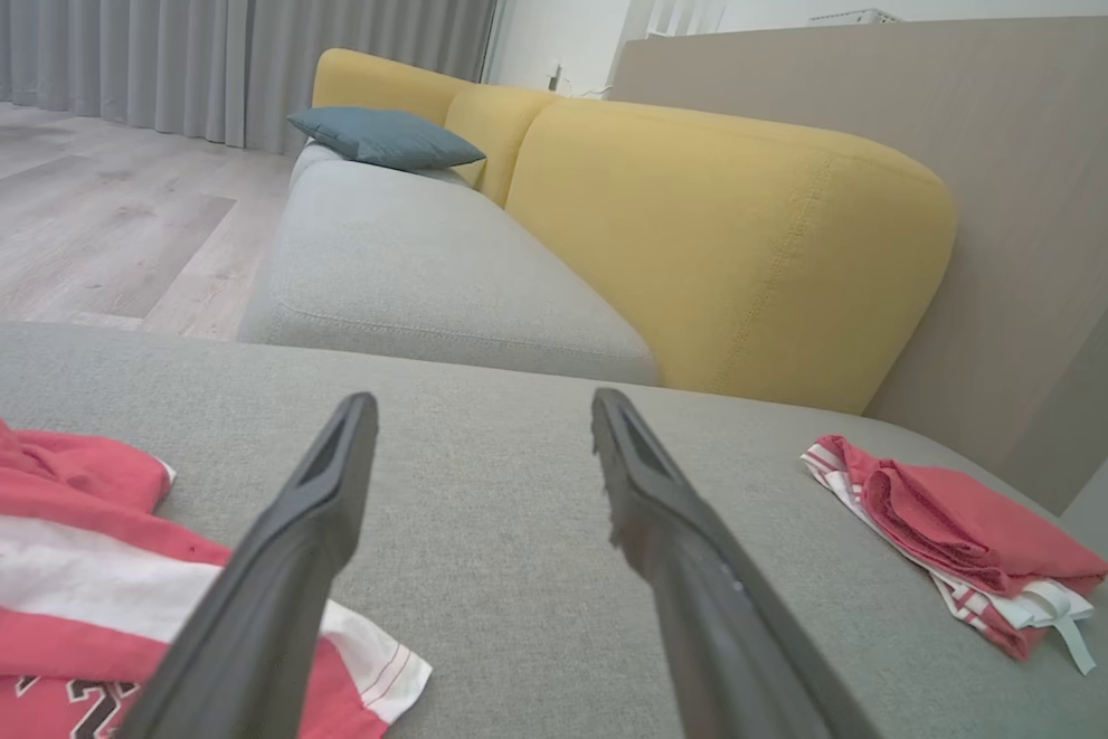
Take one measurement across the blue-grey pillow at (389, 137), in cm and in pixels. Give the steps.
Actual size: about 64.4 cm
Edge pixels: (290, 121), (483, 153)
Size in the image = sqrt((483 - 290)^2 + (153 - 121)^2) = 196 px
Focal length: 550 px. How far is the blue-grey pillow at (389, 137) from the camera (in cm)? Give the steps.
Depth = focal length * actual size / size in the image = 550 * 64.4 / 196 = 180.7 cm
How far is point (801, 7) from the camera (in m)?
1.43
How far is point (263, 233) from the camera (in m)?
1.96
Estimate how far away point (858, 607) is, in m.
0.32
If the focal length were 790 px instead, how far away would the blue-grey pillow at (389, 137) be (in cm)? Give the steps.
Depth = focal length * actual size / size in the image = 790 * 64.4 / 196 = 259.6 cm
